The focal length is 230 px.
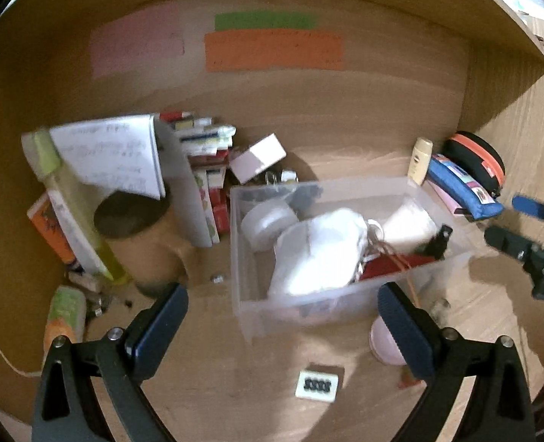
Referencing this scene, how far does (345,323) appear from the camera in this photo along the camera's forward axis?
0.708 ft

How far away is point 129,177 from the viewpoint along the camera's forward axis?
16.8cm

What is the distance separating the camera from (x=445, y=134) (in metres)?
0.390

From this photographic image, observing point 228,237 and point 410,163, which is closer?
point 228,237

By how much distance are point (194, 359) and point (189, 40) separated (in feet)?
1.258

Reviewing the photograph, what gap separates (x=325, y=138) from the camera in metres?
0.368

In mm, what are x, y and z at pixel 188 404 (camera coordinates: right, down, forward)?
(-78, 166, 153)

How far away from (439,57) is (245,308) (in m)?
0.526

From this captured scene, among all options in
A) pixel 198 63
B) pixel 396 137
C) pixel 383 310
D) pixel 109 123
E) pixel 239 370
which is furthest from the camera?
pixel 396 137

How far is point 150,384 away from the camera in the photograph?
0.164 metres

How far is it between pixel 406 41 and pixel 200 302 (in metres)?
0.508

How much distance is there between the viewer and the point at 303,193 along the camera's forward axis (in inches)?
11.52

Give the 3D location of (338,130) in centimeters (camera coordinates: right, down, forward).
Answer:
(11.2, -15.3, 36.3)

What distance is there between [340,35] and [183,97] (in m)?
0.252

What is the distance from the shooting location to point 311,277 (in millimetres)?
186

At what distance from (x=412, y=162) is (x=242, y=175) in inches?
13.23

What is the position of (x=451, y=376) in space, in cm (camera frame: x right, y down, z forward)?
(5.0, 4.5, 4.0)

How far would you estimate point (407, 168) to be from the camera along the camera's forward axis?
43.4 centimetres

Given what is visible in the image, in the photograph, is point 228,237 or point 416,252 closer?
point 416,252

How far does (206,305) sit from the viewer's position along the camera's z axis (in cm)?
24.0

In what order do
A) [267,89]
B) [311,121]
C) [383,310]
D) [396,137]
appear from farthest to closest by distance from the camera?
1. [396,137]
2. [311,121]
3. [267,89]
4. [383,310]

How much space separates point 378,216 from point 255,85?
0.273 metres

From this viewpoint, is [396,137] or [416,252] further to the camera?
[396,137]
